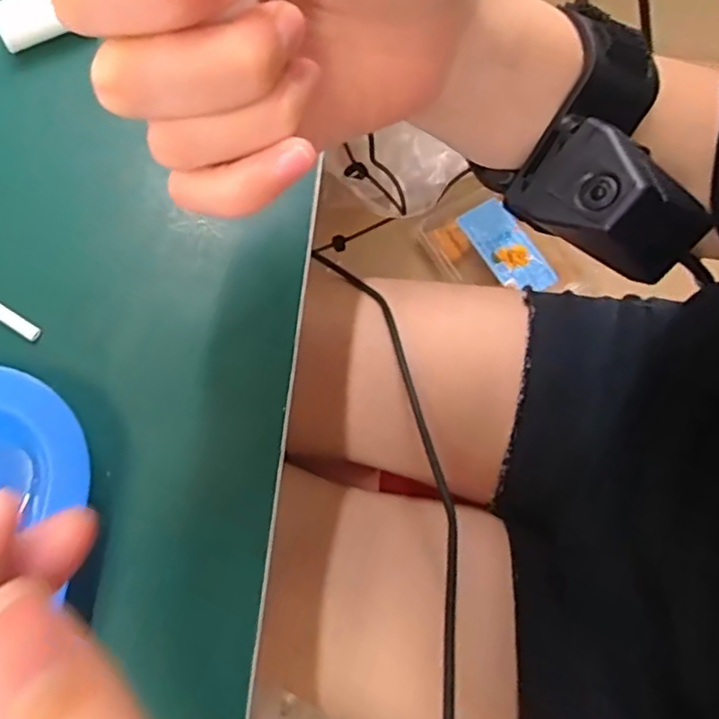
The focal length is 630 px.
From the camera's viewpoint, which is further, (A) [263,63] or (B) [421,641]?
(B) [421,641]

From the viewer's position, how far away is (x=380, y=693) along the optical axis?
0.410 metres

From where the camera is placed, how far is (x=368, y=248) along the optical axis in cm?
48.2

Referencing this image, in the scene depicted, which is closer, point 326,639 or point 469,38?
point 469,38

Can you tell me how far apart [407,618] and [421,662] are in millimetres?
22

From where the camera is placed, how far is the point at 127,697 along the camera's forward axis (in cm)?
9.3

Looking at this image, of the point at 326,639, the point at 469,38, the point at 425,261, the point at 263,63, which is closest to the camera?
the point at 263,63

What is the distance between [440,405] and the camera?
43.6 centimetres

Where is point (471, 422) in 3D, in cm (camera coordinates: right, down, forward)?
(6.5, 3.4, 43.5)

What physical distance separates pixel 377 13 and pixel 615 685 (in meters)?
0.366

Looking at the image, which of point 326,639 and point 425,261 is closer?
point 326,639

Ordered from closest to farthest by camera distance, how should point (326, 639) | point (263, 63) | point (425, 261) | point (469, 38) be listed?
point (263, 63), point (469, 38), point (326, 639), point (425, 261)

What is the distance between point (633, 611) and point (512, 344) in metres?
0.150

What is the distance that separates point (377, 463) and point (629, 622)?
0.159 meters

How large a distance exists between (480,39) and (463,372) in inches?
10.83

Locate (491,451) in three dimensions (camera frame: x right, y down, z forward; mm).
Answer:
(76, 51, 437)

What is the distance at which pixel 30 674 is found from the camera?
8.4 cm

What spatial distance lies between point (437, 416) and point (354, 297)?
9.5cm

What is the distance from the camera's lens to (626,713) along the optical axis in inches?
15.14

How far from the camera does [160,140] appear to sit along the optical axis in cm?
12.5

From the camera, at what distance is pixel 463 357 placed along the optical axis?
1.417 ft

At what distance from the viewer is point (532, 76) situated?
0.197 metres

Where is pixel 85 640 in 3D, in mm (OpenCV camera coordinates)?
(-39, 39, 92)
